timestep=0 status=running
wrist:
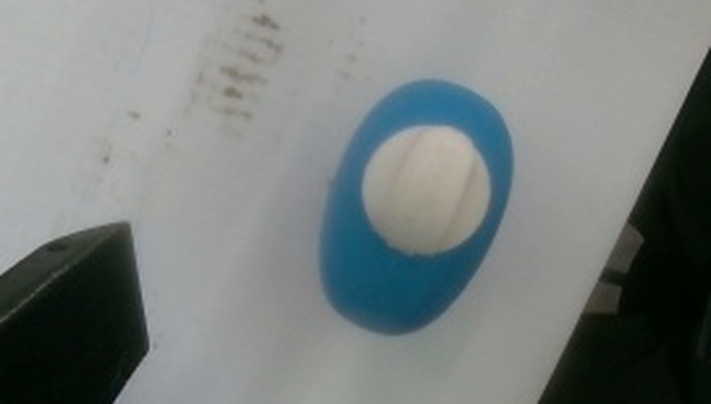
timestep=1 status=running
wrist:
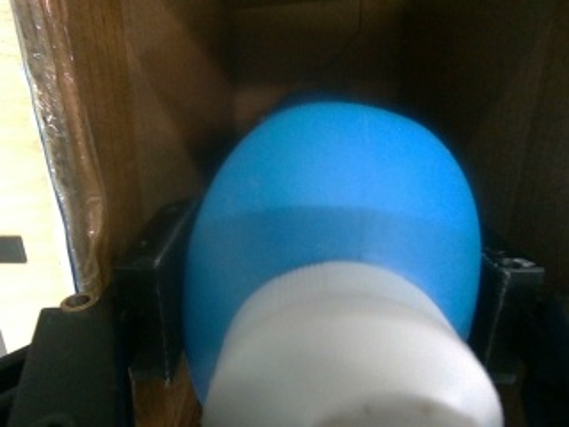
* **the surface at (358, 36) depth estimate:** 20.6 centimetres.
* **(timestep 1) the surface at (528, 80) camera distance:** 9.1 centimetres.
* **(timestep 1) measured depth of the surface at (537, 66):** 8.7 centimetres.
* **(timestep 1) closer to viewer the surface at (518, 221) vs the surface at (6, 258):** The surface at (518, 221).
